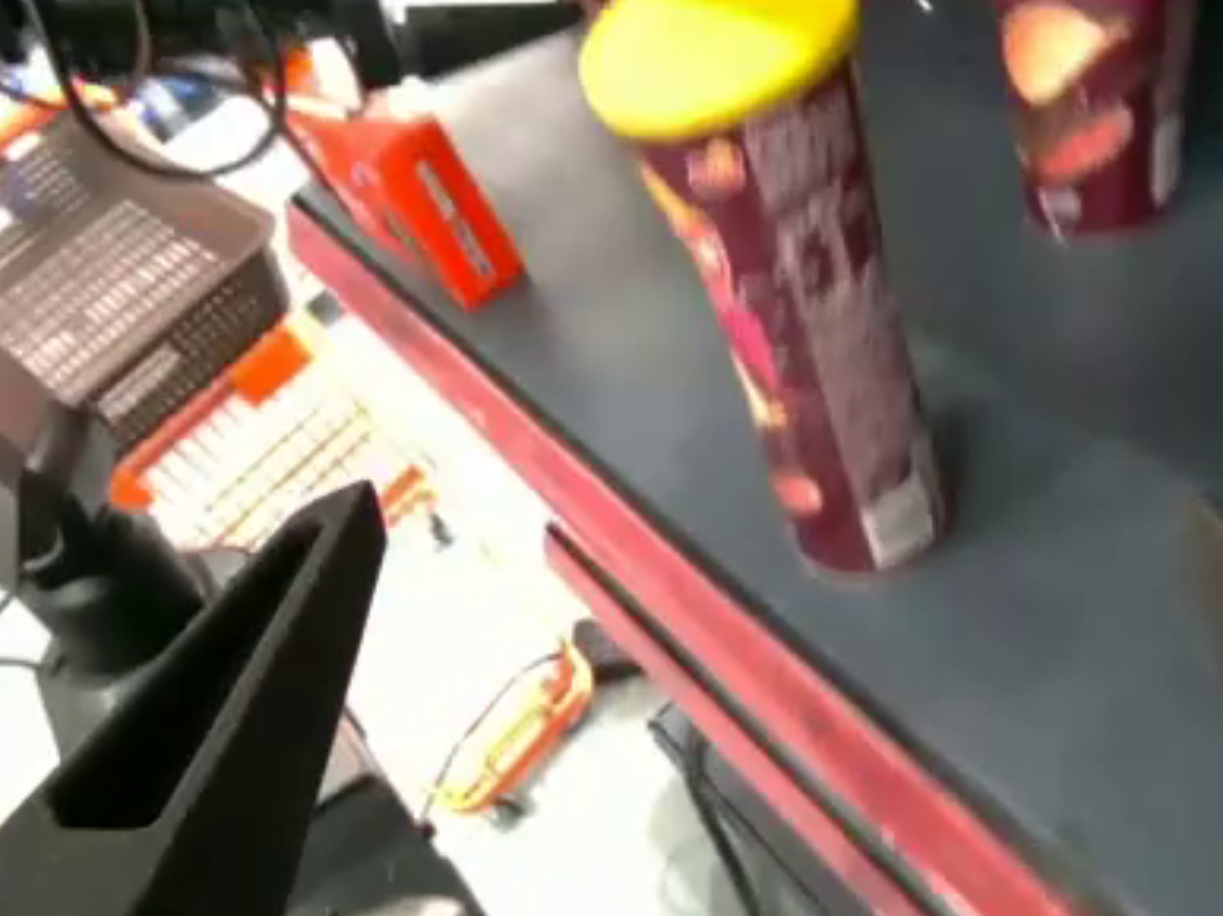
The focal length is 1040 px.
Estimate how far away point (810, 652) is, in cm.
38.2
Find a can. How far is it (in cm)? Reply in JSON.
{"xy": [1091, 36], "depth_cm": 37.5}
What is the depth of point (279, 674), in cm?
9.3
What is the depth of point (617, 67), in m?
0.254
